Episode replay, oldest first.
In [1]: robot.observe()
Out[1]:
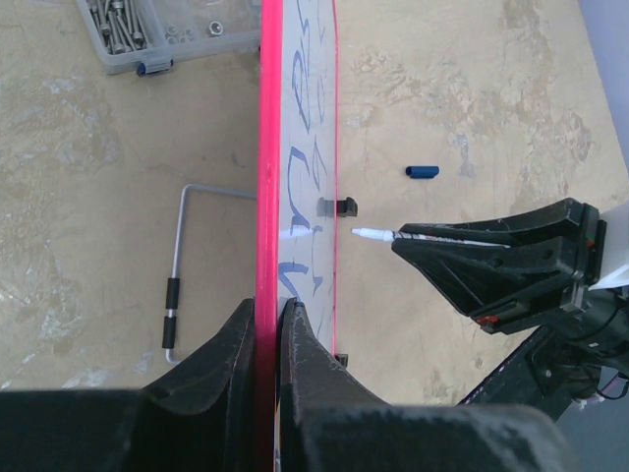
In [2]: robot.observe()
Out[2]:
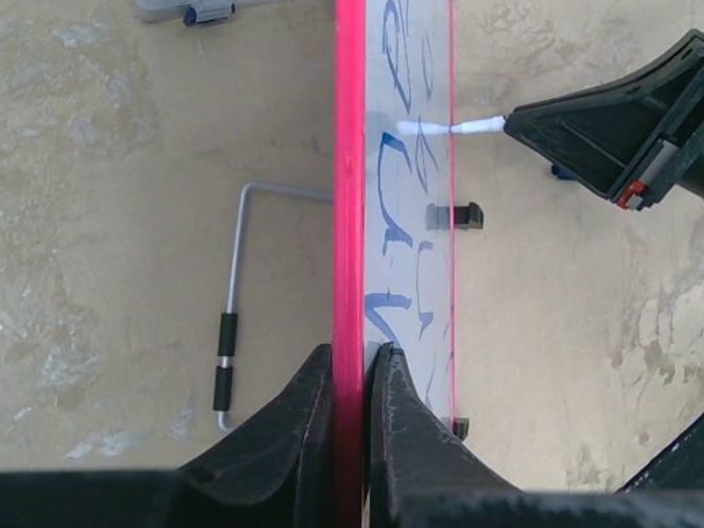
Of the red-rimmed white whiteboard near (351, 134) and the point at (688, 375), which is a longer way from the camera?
The point at (688, 375)

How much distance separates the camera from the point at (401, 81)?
17.1 centimeters

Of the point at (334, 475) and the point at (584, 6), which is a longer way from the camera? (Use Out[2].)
The point at (584, 6)

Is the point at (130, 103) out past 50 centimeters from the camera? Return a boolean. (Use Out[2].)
False

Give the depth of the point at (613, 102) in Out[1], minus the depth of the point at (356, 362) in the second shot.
58.8 centimeters

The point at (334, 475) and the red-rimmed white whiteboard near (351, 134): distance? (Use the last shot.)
6.5 centimeters

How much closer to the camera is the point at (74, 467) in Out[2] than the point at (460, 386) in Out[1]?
18.4 centimeters

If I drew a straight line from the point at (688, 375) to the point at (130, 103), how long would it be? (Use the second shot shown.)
52.5 centimeters

